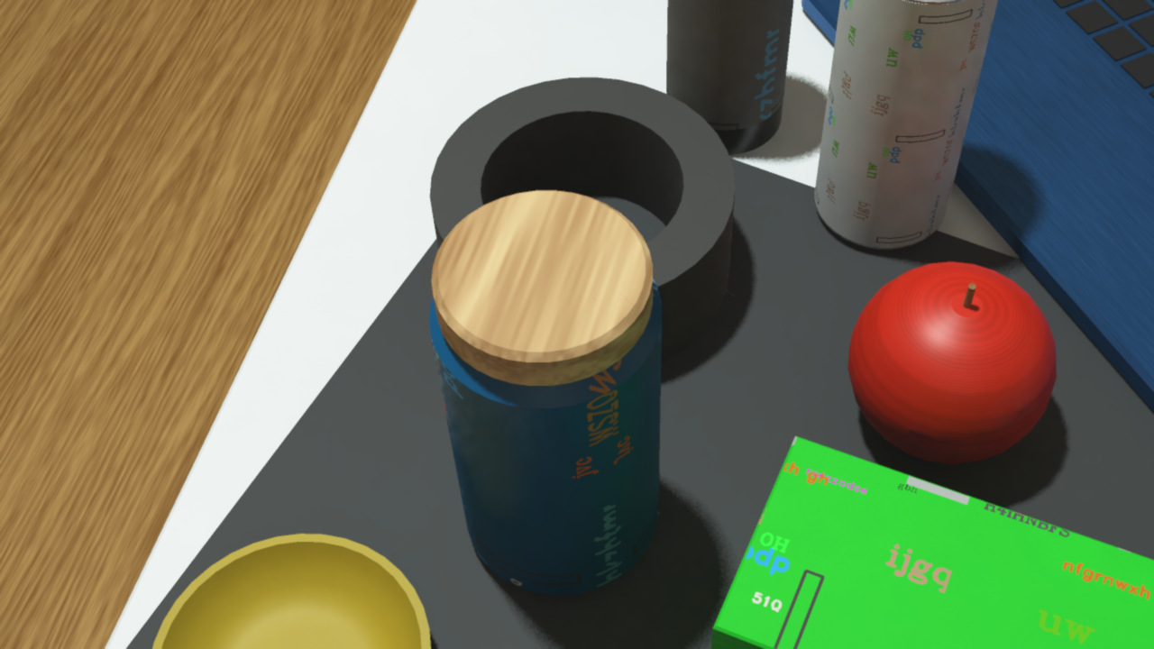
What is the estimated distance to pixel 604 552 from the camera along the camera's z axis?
48.5 centimetres

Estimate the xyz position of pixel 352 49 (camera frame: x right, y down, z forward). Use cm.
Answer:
(-26.1, -32.1, 174.1)

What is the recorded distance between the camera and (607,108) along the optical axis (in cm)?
58.0

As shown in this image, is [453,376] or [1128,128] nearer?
[453,376]

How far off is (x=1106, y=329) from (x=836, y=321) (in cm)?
9.9

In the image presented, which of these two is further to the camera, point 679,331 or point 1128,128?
point 1128,128

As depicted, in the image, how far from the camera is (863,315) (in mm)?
518

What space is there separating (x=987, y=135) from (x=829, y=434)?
0.158 m

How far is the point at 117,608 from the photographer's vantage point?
1.314 metres

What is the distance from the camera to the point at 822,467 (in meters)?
0.440

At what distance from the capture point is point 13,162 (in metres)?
1.649

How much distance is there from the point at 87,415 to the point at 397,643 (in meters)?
1.037

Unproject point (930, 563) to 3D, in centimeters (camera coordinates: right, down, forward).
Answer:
(10.0, 6.7, 42.0)

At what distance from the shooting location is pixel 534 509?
1.500 feet

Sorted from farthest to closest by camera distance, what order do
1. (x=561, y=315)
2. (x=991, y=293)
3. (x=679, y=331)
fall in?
(x=679, y=331) > (x=991, y=293) > (x=561, y=315)

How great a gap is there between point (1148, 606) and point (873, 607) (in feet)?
0.246

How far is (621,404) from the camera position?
424mm

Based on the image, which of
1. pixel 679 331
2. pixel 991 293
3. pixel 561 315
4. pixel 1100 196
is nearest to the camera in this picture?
pixel 561 315

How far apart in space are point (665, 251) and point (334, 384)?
5.35 inches

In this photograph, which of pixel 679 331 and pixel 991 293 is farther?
pixel 679 331

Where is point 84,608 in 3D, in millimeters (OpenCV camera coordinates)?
(-434, 251, 1315)

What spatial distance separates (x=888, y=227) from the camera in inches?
22.80

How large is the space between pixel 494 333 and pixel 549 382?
20 mm
